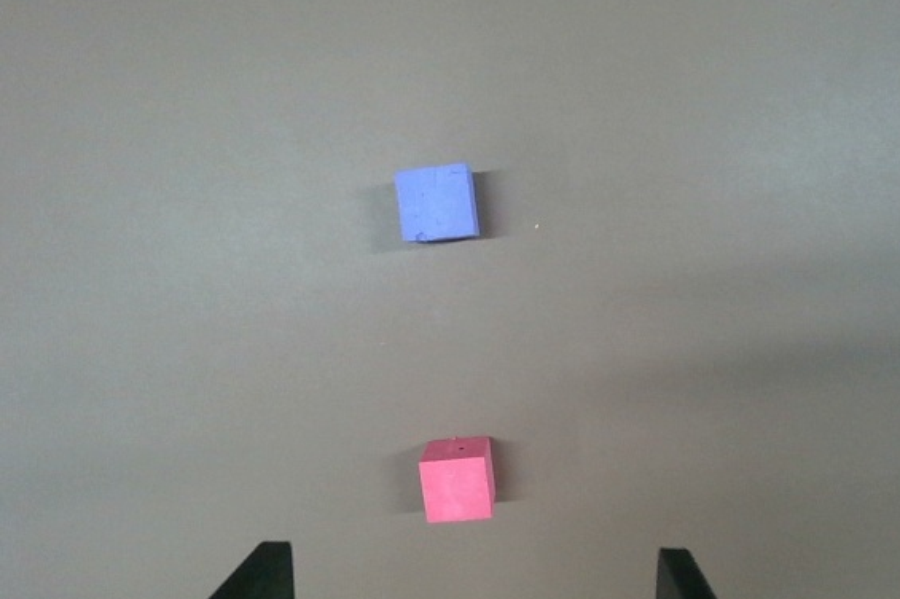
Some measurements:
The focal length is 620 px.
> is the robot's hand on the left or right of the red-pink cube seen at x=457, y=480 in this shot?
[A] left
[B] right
B
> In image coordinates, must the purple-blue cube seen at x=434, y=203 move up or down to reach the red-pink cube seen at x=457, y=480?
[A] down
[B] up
A
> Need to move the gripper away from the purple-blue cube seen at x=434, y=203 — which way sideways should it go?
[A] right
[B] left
A
